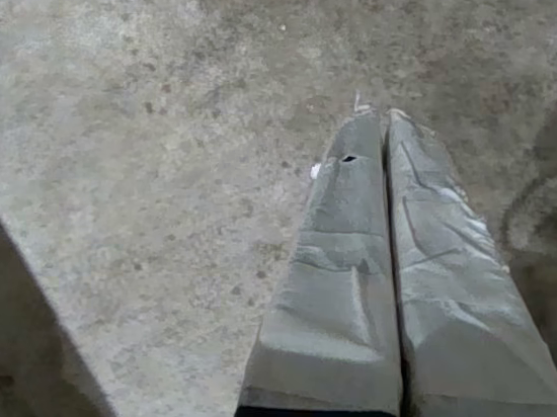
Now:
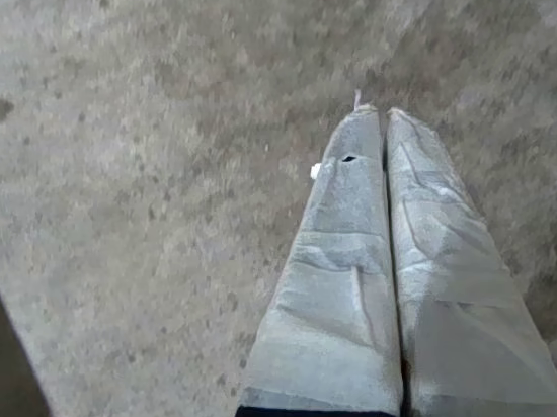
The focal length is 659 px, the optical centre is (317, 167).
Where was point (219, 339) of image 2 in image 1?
[233, 248]
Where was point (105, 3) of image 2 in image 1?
out of view
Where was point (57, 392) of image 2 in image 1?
[61, 299]
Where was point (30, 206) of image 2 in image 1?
[9, 99]
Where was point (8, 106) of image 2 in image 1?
out of view
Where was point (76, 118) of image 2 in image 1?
out of view
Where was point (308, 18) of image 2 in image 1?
out of view
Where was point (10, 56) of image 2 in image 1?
out of view
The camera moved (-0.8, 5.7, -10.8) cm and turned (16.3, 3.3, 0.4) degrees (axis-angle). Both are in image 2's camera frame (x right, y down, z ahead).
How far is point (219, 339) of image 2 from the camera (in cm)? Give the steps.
Match in image 1: (233, 248)
Lens distortion: small
With the camera's turn undone = (233, 248) rotated by (-16.3, -3.3, -0.4) degrees = (187, 454)
Shift in y = 454 - 339 = 115 px
Pixels from centre = 454 - 167 = 287 px
Depth = (focal length * move down - pixels from centre * move ahead) / shift = (659 * 5.7 - 287 * (-10.8)) / 115 = (3756.3 - (-3099.6)) / 115 = 6855.9 / 115 = 59.6 cm
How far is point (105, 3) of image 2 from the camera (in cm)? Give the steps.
Match in image 1: out of view, so can't triangulate
Estimated depth: about 62.7 cm
